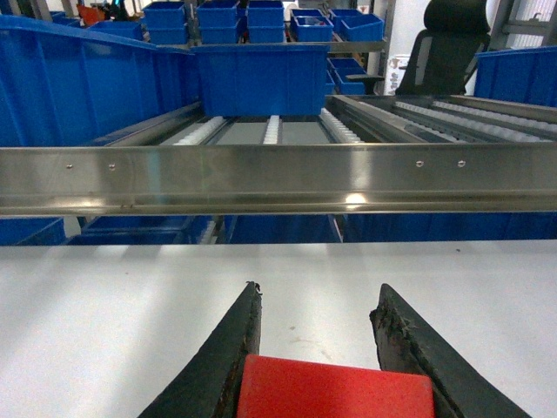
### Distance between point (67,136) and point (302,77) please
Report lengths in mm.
566

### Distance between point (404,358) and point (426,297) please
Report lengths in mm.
429

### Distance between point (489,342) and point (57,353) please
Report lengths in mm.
496

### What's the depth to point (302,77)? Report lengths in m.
0.881

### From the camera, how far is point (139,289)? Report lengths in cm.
47.9

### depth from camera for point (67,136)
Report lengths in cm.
52.0

